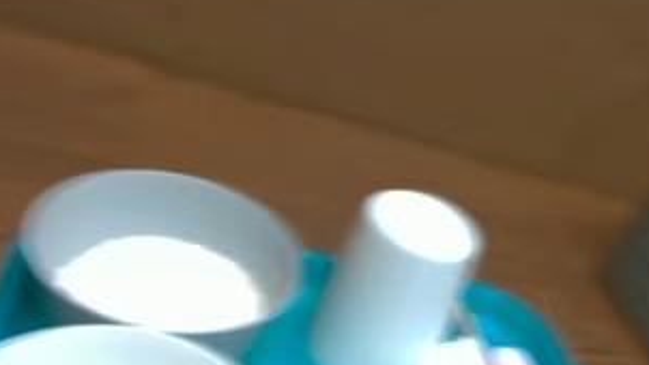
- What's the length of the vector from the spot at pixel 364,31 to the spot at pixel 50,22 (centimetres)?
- Looks like 24.8 centimetres.
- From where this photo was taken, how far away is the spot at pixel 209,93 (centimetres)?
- Looks like 58.8 centimetres.
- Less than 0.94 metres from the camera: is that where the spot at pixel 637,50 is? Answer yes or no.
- yes
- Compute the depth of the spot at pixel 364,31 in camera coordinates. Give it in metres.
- The depth is 0.591 metres.
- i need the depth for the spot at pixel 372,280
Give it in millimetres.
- It's roughly 325 millimetres from the lens.
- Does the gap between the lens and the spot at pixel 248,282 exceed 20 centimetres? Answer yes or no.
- yes
